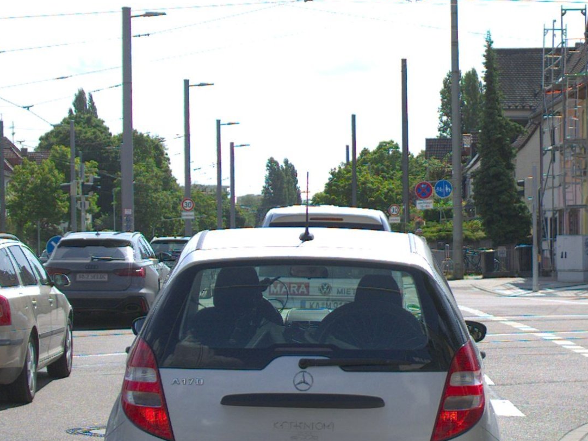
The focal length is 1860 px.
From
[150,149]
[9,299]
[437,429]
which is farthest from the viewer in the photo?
[150,149]

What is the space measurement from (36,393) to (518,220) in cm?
6291

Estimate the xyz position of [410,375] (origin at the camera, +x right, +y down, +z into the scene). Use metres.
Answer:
(0.48, 0.63, 7.62)

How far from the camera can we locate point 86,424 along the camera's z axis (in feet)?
48.6

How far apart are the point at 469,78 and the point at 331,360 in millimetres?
54570

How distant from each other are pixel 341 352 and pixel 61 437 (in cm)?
554

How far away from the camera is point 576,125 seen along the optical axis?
6891 centimetres

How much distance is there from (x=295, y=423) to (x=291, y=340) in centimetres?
106

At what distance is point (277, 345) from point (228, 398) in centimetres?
81

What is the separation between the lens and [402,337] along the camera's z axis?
7.70m

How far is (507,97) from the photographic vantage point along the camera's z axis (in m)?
77.8

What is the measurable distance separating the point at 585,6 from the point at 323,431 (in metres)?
50.7

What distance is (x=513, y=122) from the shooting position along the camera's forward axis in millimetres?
77595

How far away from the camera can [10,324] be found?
1540 centimetres

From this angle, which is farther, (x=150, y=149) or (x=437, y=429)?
(x=150, y=149)

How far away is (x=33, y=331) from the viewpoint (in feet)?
51.4

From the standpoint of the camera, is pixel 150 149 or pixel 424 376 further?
pixel 150 149

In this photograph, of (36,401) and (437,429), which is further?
(36,401)

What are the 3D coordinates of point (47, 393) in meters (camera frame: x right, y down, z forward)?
(-2.25, 1.57, 17.10)

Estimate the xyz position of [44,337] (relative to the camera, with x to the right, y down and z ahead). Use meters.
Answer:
(-2.19, 1.02, 16.42)

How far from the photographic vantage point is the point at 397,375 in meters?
7.62

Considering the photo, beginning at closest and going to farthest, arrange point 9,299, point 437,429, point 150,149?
point 437,429, point 9,299, point 150,149

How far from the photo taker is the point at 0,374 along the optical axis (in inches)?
600
